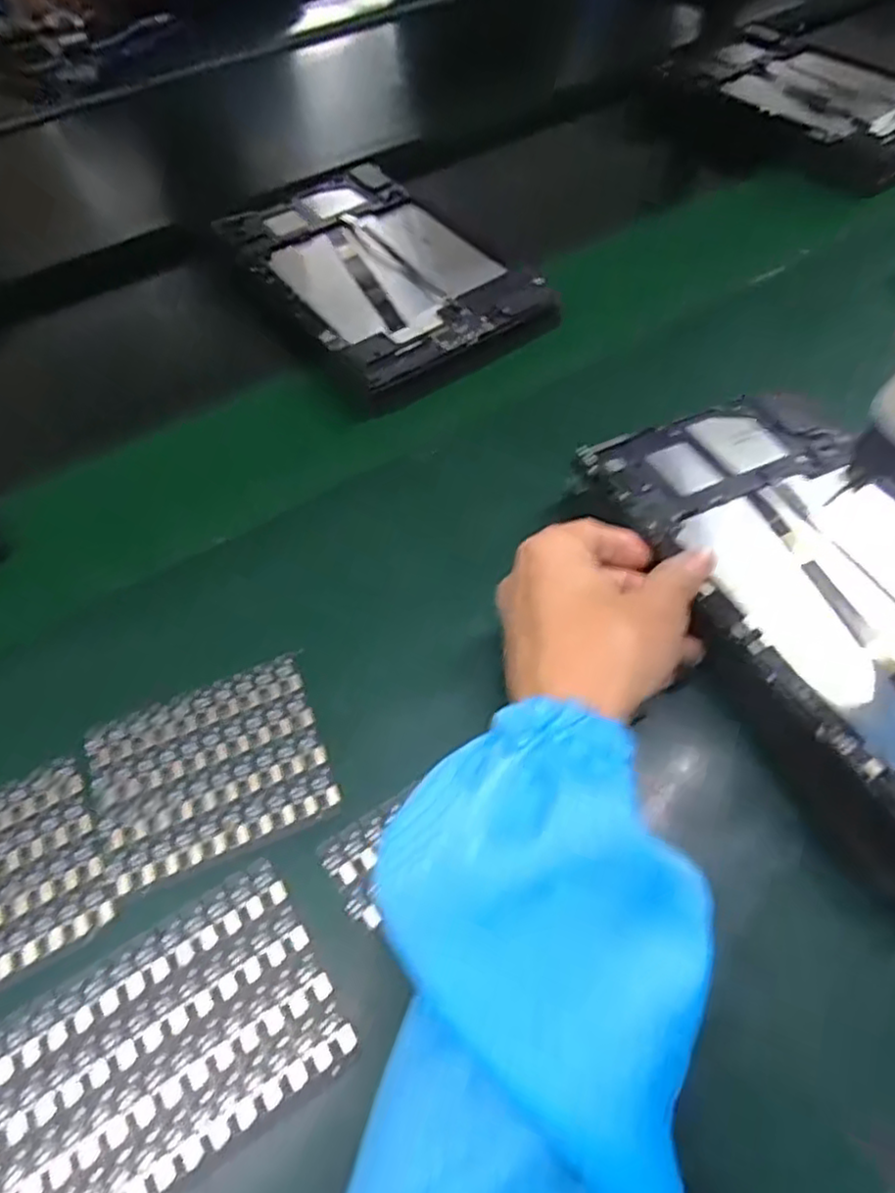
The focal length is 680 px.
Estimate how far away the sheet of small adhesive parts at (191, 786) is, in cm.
31.2
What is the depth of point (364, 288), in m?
0.48
